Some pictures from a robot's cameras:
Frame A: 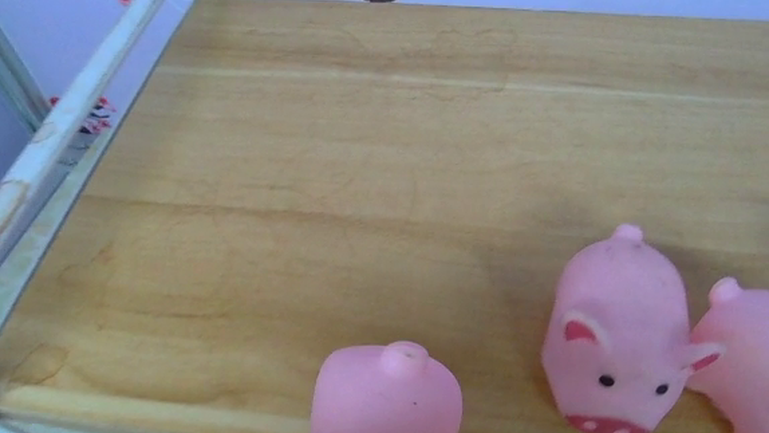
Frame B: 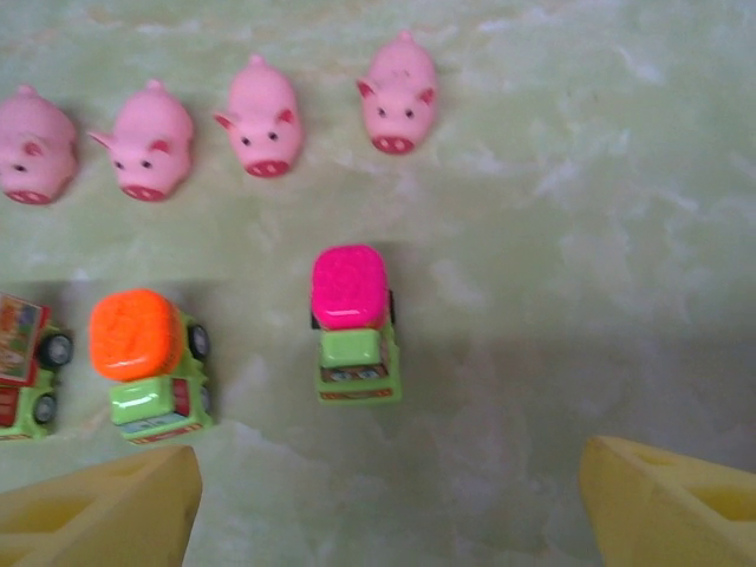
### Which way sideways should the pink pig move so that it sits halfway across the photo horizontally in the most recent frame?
right

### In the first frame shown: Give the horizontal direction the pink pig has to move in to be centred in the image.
left

